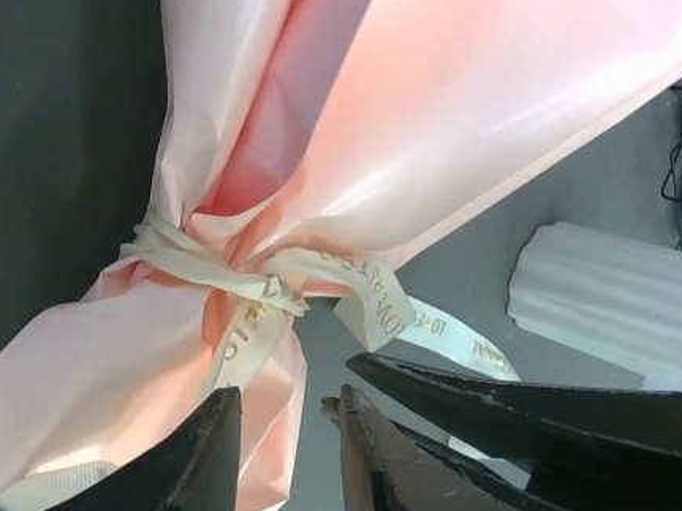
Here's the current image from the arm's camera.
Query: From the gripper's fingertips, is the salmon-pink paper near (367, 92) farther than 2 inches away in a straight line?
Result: yes
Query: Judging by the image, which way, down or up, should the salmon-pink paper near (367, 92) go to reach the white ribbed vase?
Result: down
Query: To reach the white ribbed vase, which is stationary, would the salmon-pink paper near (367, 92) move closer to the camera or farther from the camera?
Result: farther
